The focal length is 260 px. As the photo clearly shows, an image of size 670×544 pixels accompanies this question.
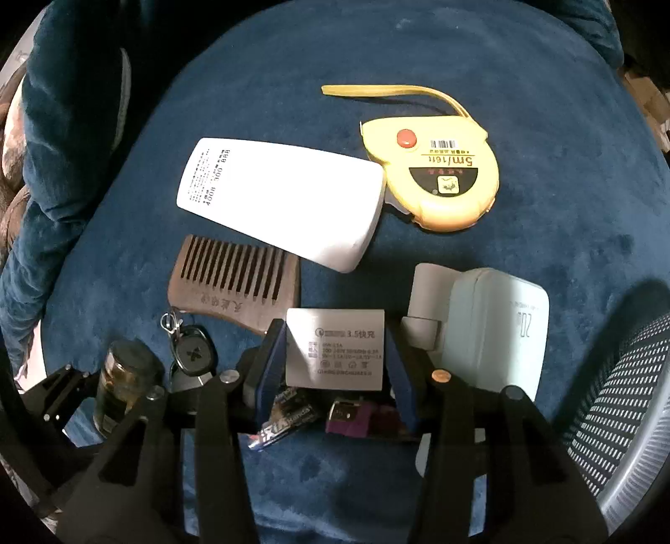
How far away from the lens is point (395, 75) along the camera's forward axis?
152 millimetres

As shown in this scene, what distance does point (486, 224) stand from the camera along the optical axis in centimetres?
12.5

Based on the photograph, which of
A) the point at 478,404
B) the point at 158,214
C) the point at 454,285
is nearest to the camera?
the point at 478,404

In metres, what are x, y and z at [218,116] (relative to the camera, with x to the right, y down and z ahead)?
(-0.095, -0.128, 0.177)

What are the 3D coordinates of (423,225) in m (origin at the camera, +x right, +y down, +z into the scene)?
(0.048, -0.022, 0.127)

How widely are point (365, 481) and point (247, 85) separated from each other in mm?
309

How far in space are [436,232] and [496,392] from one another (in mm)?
89

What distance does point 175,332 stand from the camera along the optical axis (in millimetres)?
143

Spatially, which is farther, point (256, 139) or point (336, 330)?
point (256, 139)

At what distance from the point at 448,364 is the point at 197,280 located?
148 millimetres

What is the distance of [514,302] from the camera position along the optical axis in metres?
0.089

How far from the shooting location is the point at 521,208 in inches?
4.75

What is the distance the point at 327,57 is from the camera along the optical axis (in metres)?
0.167

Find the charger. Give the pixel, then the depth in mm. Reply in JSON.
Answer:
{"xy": [335, 349], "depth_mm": 113}

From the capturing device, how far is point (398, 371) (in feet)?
0.290

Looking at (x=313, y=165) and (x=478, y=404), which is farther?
(x=313, y=165)

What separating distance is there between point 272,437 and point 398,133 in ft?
0.585

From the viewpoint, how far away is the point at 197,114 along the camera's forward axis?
0.185 m
